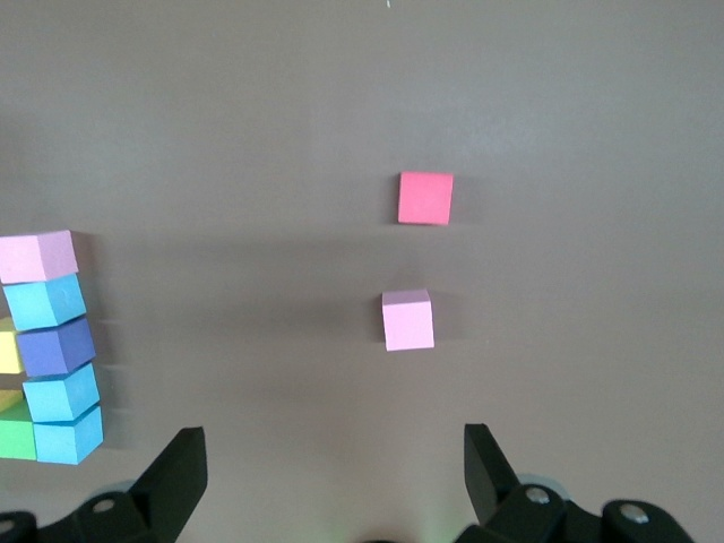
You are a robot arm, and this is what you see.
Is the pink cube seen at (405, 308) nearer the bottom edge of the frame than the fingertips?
no

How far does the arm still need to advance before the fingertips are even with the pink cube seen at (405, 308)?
378 millimetres

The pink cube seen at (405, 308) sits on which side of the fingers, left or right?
right

